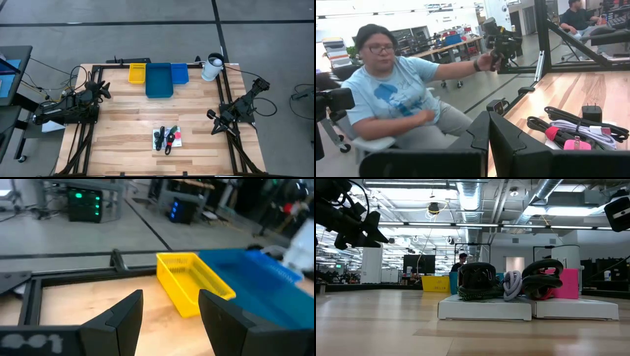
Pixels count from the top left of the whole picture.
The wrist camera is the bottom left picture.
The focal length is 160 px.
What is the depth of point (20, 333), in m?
0.035
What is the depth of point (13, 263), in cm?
140.7
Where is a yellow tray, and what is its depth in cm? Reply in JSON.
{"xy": [192, 280], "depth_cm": 40.2}
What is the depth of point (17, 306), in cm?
23.5
